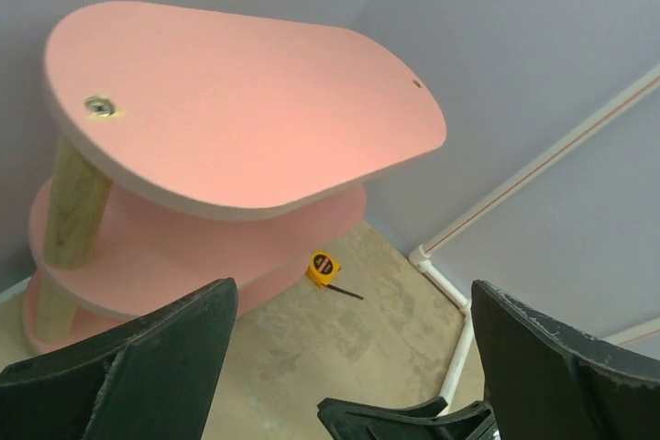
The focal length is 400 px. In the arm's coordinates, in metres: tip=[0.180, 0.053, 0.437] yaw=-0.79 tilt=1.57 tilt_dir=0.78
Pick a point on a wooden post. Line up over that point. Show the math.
Wooden post: at (80, 182)
Where the gripper would land: (270, 354)
Error right in the picture ≈ -0.119 m
Error up in the picture ≈ 0.091 m
Picture right, in the arm's axes = (cos(yaw), sin(yaw)) = (cos(-0.79), sin(-0.79)) = (0.704, -0.710)
Picture up, in the arm's axes = (-sin(yaw), cos(yaw)) = (0.710, 0.704)
Move = error right × picture right + error up × picture up = -0.119 × (0.704, -0.710) + 0.091 × (0.710, 0.704) = (-0.019, 0.149) m
New position = tip + move = (0.180, 0.053) + (-0.019, 0.149) = (0.161, 0.202) m
Distance to move = √((-0.019)² + 0.149²) = 0.150 m
Lined up before moving (within 0.02 m)? 0.150 ≥ 0.02, so no
